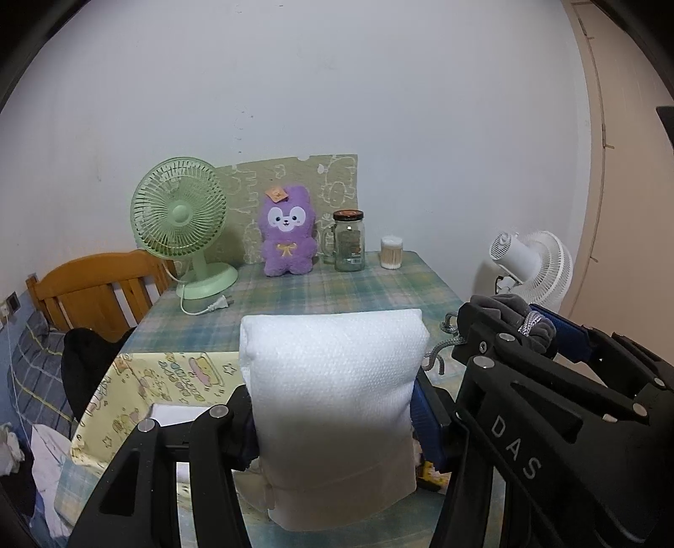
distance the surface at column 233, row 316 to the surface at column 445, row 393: 464 mm
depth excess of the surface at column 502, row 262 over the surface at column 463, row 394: 560 mm
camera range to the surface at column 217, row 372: 249 mm
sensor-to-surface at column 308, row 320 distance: 88 mm
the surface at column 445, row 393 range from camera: 86 mm
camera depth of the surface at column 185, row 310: 500 mm
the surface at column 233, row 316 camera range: 478 mm
